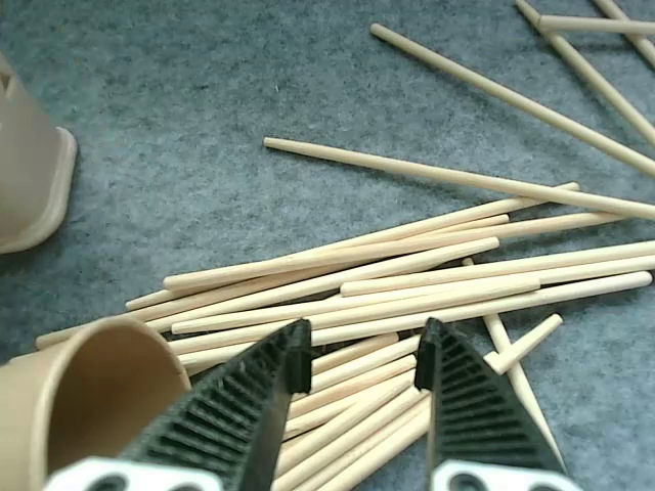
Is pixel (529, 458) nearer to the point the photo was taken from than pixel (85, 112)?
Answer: Yes
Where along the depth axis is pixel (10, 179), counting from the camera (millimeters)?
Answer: ~174 mm
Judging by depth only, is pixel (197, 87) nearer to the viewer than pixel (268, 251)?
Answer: No
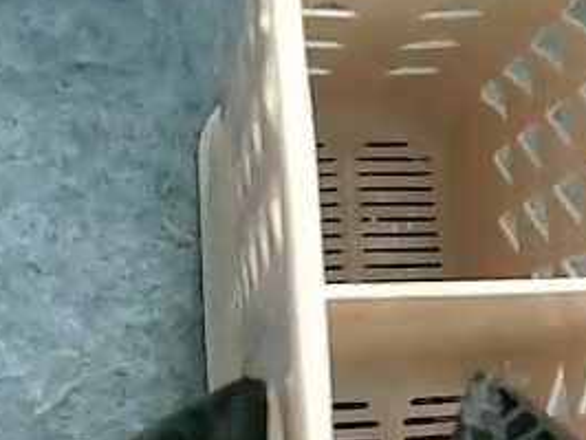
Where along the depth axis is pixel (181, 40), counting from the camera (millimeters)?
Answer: ~268 mm
